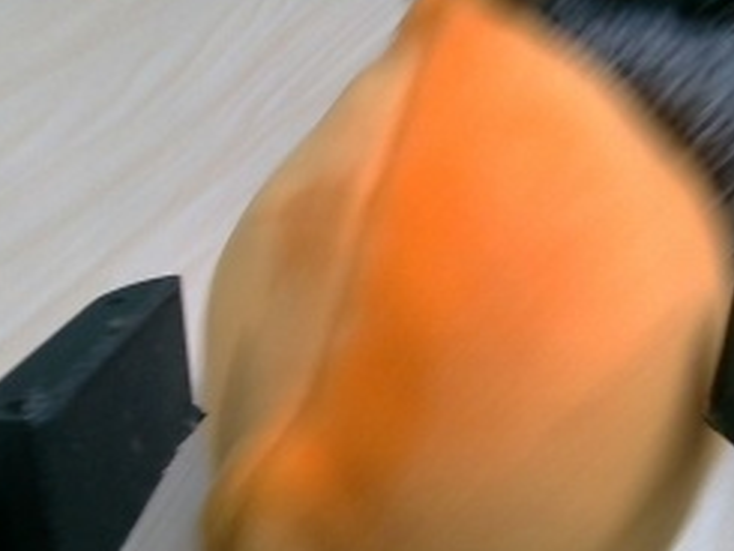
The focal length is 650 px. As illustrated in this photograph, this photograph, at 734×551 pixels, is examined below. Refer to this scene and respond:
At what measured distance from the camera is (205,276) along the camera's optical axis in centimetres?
24.5

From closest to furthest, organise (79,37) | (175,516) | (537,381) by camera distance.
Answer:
(537,381) < (175,516) < (79,37)

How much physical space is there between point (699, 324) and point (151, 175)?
0.796 ft

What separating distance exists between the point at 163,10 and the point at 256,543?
0.369 metres

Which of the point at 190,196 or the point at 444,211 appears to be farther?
the point at 190,196

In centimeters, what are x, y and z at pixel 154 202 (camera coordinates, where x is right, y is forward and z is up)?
(-8.7, 27.1, 3.0)

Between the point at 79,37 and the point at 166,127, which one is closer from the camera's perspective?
the point at 166,127

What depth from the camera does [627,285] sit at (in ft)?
0.275

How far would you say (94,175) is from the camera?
0.279 meters

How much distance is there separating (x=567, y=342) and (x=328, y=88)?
0.283 m

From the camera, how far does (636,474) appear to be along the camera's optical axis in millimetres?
85

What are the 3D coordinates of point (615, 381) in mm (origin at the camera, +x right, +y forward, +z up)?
(32, 83, -14)

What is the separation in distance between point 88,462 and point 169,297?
0.027 meters

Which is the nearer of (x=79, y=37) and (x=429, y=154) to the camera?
(x=429, y=154)

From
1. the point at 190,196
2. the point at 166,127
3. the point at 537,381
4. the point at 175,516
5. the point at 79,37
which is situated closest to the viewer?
the point at 537,381

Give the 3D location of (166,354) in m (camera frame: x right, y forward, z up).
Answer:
(-0.028, 0.091, -0.011)

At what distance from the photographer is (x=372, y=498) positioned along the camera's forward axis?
81 mm

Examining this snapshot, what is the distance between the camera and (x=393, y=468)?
0.263 feet

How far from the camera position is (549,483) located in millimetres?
80

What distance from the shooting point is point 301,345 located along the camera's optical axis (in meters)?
0.087

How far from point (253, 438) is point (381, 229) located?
0.033 m

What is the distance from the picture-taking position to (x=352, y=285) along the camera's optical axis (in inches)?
3.32
